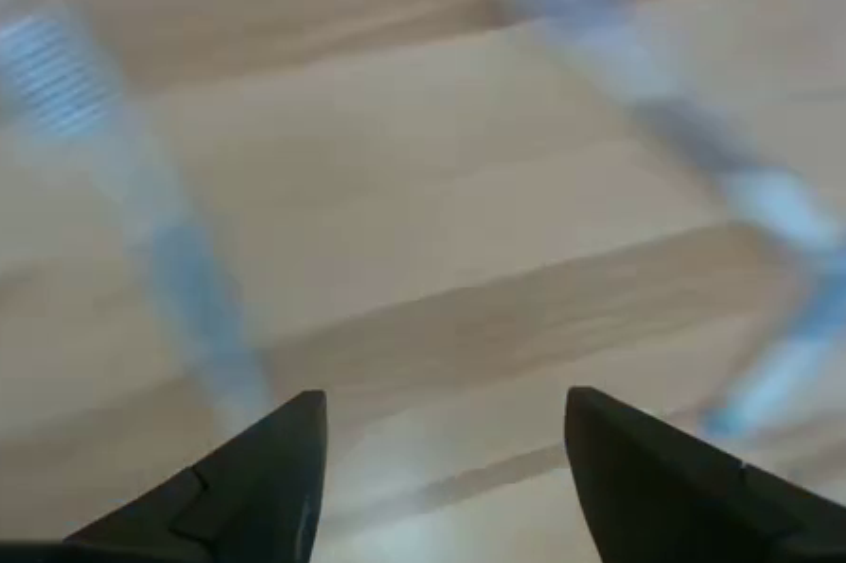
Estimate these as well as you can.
Q1. From the tips of the fingers, how far forward along the approach axis is the toothbrush @ (36,61)?
A1. roughly 83 mm

Q2. The toothbrush @ (36,61) sideways from the fingers: how far?
A2. left: 111 mm

Q3. What vertical offset, in the gripper frame, lies between the toothbrush @ (36,61) and the gripper's approach axis?
A3. up: 60 mm

